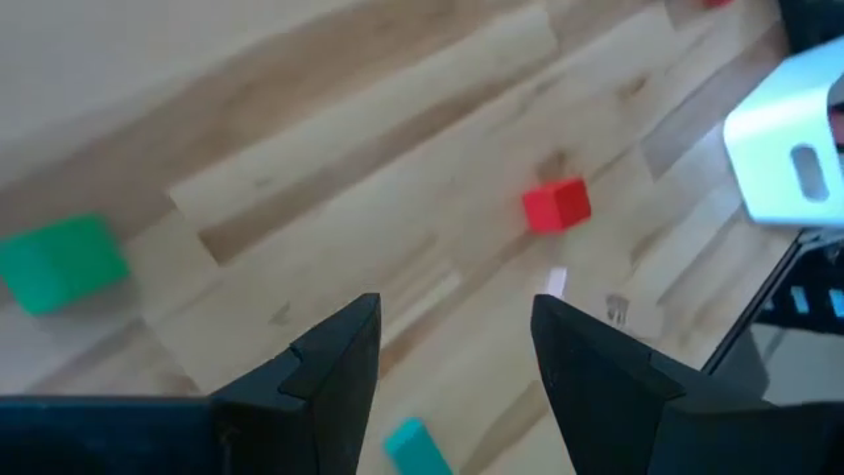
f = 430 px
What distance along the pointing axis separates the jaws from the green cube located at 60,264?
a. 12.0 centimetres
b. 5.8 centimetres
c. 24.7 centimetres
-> b
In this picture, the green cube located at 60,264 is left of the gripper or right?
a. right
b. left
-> b
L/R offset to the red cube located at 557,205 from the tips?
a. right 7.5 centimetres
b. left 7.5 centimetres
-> a
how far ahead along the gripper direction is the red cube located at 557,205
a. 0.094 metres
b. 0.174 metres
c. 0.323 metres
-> b
